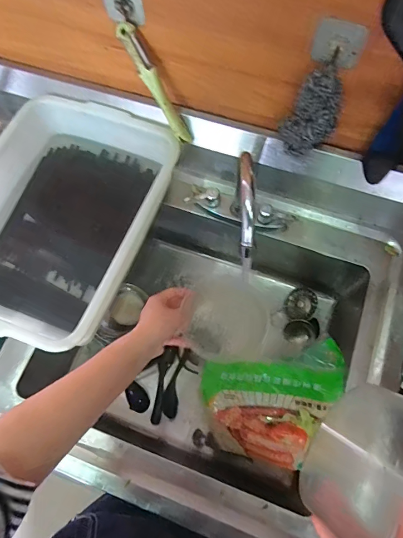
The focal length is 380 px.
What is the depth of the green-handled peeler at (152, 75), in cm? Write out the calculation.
Endpoints: (120, 22), (184, 142)
Actual size ≈ 20.9 cm
Size in pixels = √((184 - 120)² + (142 - 22)²) = 136 px
Distance from the camera = focal length × actual size / size in pixels = 380 × 20.9 / 136 = 58.4 cm
